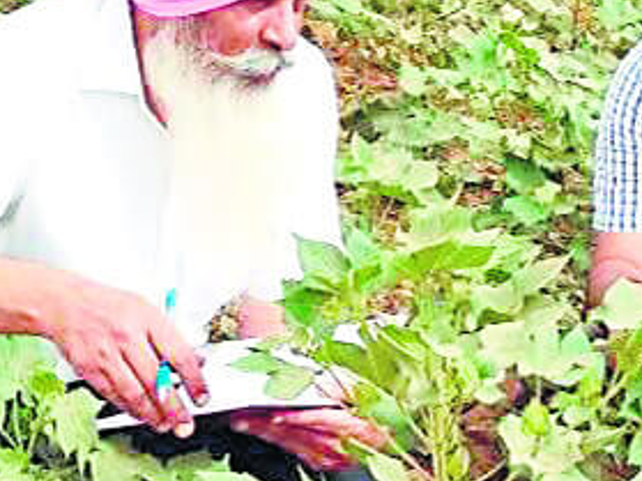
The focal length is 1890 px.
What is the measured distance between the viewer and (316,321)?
1.94 meters

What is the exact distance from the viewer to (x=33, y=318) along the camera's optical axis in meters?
2.24

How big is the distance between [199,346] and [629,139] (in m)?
0.78

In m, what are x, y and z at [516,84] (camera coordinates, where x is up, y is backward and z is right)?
(0.32, -3.80, 0.40)

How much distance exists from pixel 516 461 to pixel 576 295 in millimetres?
1653

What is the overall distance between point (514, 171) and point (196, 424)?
1.08 metres

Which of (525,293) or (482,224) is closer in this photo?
(525,293)

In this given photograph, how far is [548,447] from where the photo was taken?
1882 mm

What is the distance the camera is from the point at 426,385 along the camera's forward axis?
1868 mm

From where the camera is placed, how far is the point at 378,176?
2398 millimetres

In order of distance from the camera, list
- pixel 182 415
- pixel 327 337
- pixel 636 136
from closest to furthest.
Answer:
pixel 327 337
pixel 182 415
pixel 636 136

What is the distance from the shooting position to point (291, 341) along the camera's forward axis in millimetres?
1963

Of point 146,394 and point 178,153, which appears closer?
point 146,394

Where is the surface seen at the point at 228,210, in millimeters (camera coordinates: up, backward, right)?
(43, -2713, -131)

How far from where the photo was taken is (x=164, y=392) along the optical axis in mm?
2271

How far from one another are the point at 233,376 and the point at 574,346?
2.19ft

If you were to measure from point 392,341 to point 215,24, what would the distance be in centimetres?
78

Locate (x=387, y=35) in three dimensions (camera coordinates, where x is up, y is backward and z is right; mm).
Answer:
(481, -4429, 157)

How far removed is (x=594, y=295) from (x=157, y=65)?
876mm

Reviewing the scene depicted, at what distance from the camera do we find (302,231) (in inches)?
109

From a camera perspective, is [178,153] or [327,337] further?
[178,153]

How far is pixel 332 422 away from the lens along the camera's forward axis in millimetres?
2624

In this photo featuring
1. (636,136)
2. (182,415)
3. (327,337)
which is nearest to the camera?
(327,337)
